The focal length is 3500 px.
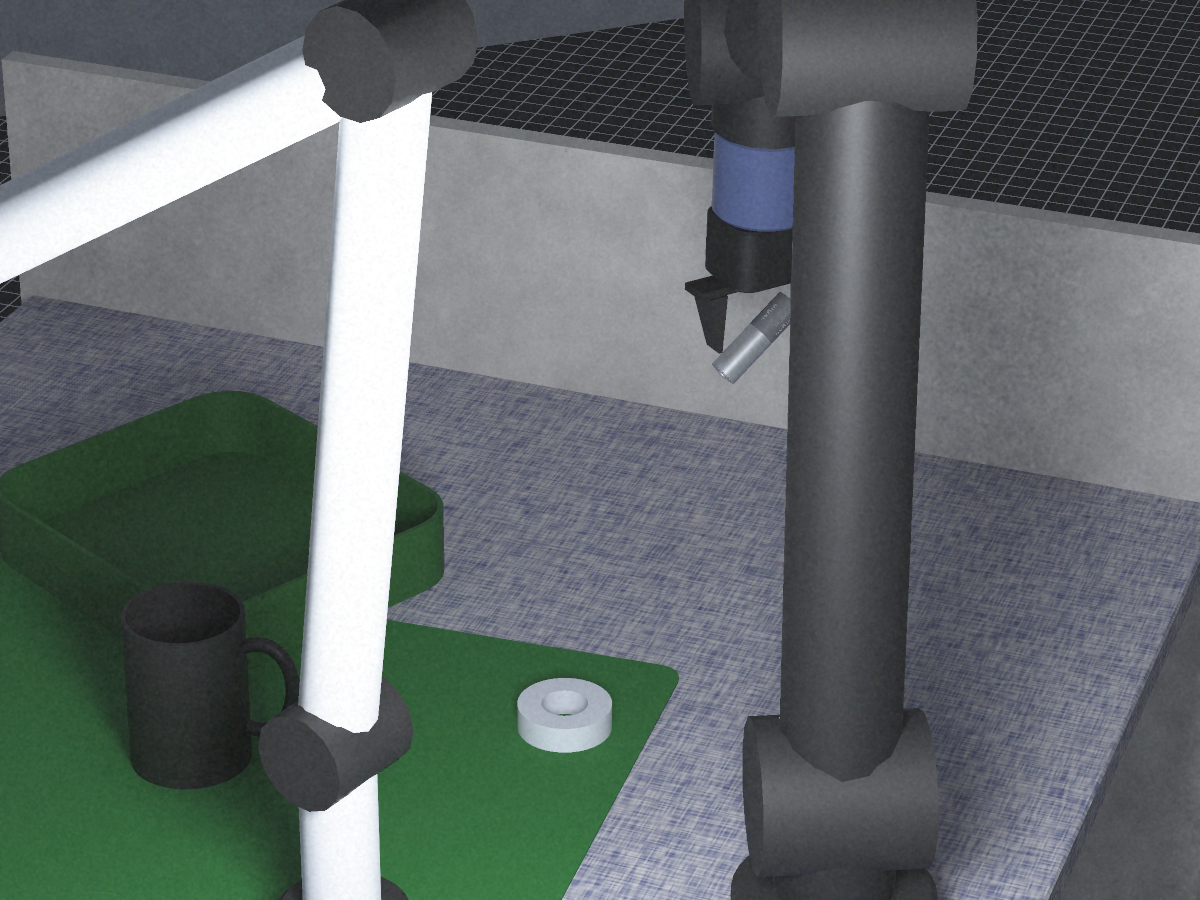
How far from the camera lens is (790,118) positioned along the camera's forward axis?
7.641 feet

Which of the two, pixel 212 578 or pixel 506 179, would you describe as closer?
pixel 212 578

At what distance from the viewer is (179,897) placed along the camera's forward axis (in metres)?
2.23

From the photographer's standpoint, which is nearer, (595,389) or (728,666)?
(728,666)

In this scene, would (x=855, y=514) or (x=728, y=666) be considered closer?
(x=855, y=514)

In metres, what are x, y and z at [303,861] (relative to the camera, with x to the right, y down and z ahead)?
(-0.181, 0.251, 2.138)

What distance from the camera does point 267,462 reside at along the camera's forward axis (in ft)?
8.98

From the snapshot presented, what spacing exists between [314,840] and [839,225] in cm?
50.2

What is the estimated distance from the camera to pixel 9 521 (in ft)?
8.45

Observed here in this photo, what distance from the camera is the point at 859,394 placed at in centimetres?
199.7

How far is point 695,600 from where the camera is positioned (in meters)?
2.56

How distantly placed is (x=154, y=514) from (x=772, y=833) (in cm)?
73.3

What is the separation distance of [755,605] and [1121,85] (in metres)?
2.62

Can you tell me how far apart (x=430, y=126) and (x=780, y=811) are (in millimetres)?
871

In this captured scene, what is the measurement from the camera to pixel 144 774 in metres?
2.35

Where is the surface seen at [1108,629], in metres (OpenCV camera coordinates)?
(0.368, 0.130, 2.530)

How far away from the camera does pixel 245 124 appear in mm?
1873
